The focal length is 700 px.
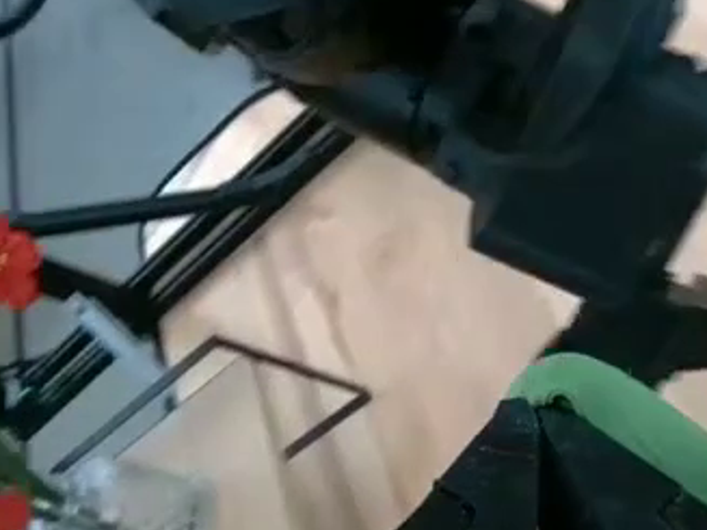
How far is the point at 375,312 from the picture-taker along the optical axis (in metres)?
0.68

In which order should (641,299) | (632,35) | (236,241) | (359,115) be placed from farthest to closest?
1. (236,241)
2. (359,115)
3. (641,299)
4. (632,35)

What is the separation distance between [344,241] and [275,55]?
58.0cm

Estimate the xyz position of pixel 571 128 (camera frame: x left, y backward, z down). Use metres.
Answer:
(-0.043, -0.132, -0.027)

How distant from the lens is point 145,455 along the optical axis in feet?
1.91

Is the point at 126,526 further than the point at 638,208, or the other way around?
the point at 126,526

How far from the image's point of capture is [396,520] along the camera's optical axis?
57.3 cm

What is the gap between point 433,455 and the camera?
0.57m

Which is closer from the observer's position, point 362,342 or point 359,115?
point 359,115

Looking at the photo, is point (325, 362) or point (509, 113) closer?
point (509, 113)

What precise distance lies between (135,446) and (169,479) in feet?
0.29

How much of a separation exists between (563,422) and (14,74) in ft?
14.12

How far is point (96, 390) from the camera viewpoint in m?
0.92

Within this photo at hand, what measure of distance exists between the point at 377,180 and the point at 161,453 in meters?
0.34

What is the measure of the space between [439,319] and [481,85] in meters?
0.45

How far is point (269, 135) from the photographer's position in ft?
2.83

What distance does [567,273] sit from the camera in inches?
5.81

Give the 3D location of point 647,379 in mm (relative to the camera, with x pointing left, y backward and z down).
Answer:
(-80, -178, 31)

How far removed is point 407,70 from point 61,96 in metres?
3.56

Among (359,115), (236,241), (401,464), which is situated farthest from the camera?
(236,241)

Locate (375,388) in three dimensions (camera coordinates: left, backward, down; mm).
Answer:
(-22, -642, 114)

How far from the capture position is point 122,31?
3271 mm

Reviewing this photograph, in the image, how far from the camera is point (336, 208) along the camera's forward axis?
30.24 inches
